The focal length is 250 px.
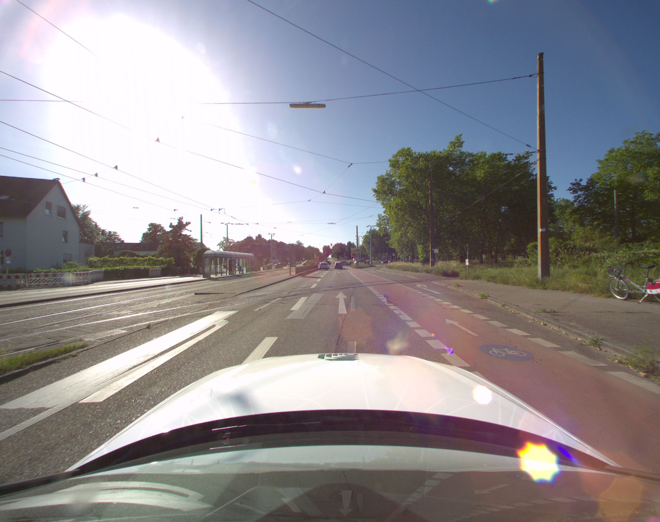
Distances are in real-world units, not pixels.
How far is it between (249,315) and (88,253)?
42945 mm

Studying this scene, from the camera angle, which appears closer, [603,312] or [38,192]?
[603,312]

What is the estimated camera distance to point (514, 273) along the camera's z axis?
13.5 meters

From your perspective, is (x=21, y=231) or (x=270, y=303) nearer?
(x=270, y=303)

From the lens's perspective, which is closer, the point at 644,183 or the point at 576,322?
the point at 576,322

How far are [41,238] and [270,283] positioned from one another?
2845 centimetres

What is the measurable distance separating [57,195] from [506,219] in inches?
2106

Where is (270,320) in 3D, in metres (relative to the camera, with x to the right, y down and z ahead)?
(-1.69, 1.59, 6.51)

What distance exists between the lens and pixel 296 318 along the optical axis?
6696 mm

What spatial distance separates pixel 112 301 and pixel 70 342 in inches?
269

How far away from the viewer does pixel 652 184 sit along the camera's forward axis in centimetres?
3176

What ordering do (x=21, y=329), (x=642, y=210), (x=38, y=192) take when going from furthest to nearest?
(x=642, y=210) > (x=38, y=192) > (x=21, y=329)

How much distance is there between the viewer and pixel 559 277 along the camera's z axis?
10456mm

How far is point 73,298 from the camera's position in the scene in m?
11.6

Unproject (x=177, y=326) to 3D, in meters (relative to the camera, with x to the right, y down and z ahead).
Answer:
(-3.83, 1.62, 6.03)

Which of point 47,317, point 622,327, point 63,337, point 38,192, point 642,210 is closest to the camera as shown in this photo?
point 622,327

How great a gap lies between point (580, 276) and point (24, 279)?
33.3 m

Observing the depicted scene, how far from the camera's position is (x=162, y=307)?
341 inches

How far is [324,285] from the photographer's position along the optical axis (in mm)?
15242

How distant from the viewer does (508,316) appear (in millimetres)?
6634

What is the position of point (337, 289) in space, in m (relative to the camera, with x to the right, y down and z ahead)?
(0.16, 1.57, 13.08)

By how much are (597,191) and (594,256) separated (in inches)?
1360

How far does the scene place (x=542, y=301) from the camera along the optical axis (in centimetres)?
775
